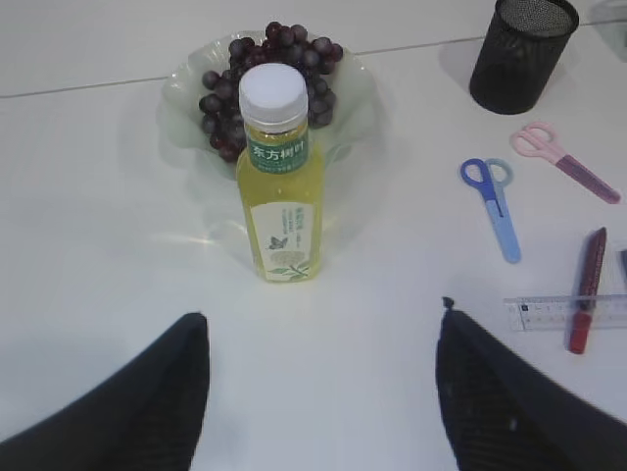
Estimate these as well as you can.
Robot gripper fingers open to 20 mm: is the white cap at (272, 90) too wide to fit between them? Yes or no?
yes

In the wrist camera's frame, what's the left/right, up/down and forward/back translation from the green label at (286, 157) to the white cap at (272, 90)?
6 mm left, 35 mm up, 27 mm back

